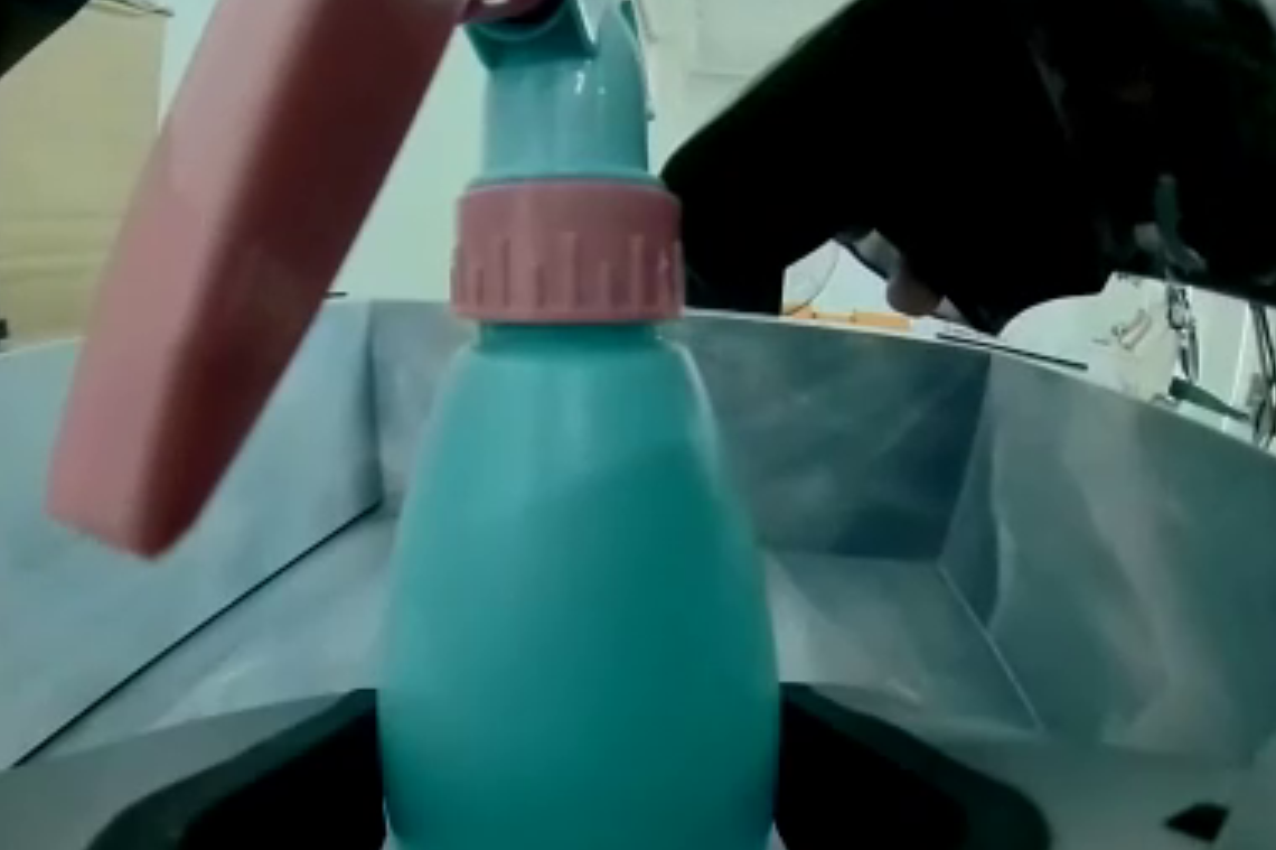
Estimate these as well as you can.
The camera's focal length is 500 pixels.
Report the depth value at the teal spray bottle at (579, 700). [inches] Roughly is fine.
2 inches.
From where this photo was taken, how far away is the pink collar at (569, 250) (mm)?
57 millimeters.
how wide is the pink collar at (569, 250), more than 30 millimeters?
No.
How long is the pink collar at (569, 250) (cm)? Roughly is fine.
3 centimeters.
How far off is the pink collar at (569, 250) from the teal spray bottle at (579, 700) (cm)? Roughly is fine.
5 centimeters.
